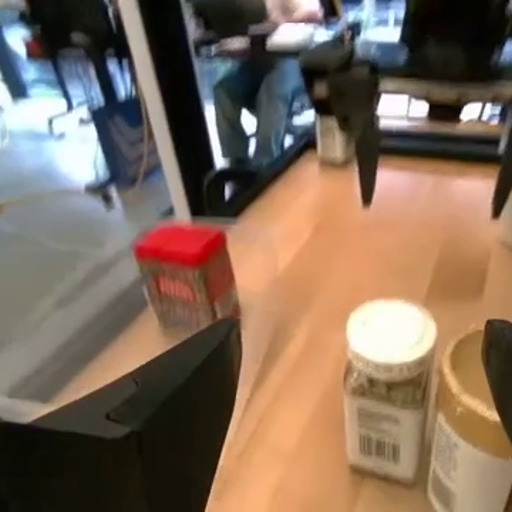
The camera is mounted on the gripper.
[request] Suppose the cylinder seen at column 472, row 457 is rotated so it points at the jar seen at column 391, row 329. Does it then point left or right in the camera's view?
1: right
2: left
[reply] 2
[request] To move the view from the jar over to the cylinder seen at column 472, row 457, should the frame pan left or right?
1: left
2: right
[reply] 2
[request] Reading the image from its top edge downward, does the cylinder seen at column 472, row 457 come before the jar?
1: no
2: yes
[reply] 1
